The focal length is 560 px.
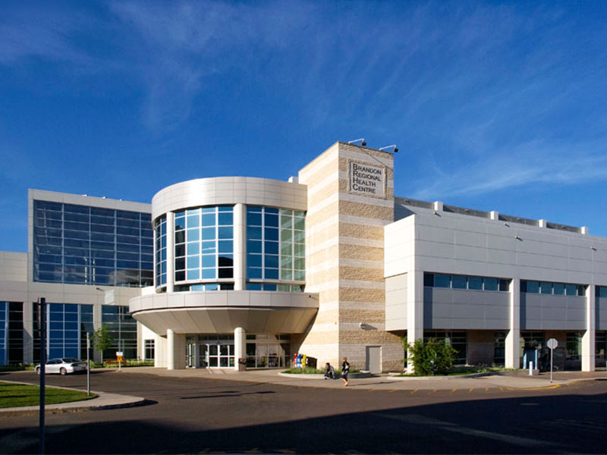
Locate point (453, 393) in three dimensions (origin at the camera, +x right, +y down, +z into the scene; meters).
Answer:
(6.34, 7.01, 23.88)

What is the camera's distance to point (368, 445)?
38.2ft

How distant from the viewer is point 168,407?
18.6 metres

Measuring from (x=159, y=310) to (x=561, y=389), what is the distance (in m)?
27.4

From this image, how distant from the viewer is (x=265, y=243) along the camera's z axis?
42.1 metres

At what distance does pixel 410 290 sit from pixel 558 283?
546 inches

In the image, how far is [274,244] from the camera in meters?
42.4

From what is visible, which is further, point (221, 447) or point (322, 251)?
point (322, 251)

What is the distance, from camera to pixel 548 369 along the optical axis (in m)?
41.0

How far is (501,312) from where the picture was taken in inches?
1528

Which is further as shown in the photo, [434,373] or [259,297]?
[259,297]

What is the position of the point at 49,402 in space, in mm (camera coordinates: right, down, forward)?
(-8418, 5801, 18719)

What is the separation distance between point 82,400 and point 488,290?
27810 mm

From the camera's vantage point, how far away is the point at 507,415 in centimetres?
1644

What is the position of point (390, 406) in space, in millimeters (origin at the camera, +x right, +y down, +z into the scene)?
(2901, 5966, 18844)

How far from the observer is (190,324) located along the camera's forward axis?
41906mm

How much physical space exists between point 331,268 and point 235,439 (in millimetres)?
26274

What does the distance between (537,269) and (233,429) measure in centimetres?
3281

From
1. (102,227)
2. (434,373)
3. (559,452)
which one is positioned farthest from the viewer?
(102,227)

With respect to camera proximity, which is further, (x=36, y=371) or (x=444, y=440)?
(x=36, y=371)

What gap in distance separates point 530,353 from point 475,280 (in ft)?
26.0

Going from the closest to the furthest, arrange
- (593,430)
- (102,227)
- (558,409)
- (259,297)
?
(593,430) < (558,409) < (259,297) < (102,227)

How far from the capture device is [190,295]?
39938 mm
